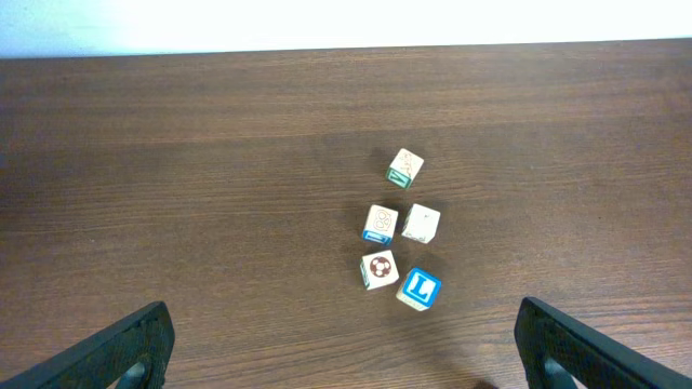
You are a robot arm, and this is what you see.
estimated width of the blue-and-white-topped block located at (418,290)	3.3cm
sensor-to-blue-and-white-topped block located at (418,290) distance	34.4cm
